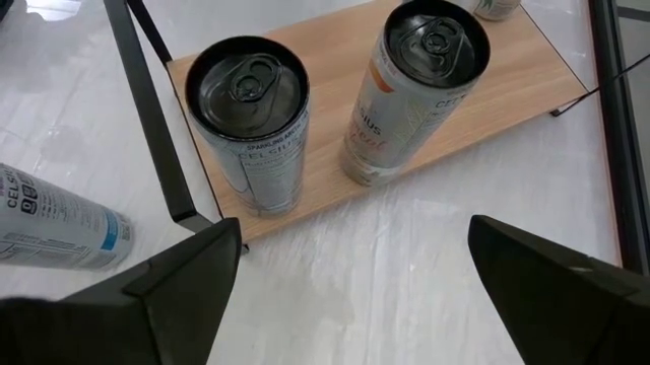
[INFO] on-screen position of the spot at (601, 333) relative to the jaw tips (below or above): below
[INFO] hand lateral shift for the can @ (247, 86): left by 45 millimetres
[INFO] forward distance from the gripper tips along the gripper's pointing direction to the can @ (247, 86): 58 millimetres
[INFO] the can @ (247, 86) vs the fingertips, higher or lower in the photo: higher
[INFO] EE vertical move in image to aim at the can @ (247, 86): up
